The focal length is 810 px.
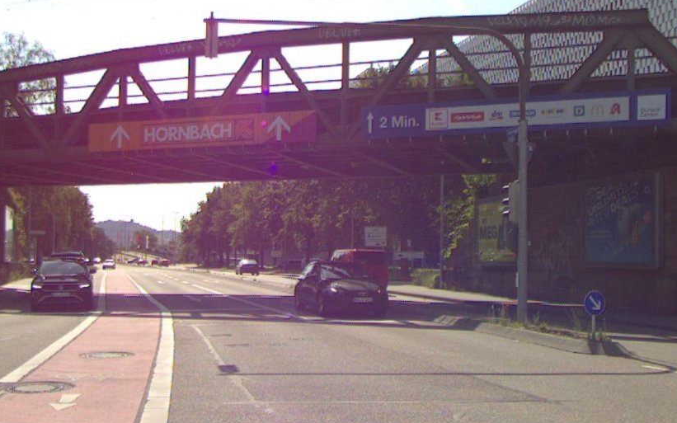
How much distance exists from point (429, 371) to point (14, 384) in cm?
528

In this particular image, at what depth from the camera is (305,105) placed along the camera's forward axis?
2688 cm

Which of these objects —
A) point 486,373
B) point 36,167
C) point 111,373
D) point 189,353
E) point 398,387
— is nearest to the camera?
point 398,387

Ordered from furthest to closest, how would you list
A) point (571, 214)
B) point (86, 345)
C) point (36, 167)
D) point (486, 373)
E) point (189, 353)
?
point (36, 167)
point (571, 214)
point (86, 345)
point (189, 353)
point (486, 373)

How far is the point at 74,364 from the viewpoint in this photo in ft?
35.7

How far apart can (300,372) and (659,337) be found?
9.00m

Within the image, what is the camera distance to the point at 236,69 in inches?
1114

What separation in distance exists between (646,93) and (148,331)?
51.5 ft

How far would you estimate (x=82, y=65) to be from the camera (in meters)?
30.6

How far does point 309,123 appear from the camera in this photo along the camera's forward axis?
88.0 ft

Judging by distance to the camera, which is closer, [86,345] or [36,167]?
[86,345]

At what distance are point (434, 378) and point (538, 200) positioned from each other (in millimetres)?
22687

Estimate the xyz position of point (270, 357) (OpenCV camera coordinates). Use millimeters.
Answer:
(-1021, 2108, 12069)

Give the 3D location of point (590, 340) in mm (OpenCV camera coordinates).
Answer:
(4261, 2131, 14129)

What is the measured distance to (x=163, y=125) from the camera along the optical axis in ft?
93.7

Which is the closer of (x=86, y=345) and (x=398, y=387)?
(x=398, y=387)

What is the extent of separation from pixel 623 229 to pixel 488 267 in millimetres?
9587

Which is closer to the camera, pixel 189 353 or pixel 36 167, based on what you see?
pixel 189 353

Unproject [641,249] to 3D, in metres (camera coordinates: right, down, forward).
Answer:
(9.23, 1.14, 25.62)

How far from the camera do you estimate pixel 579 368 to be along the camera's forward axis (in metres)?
11.6

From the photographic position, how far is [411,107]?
84.4 ft

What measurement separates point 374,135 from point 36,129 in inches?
535

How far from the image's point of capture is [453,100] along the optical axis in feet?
83.0
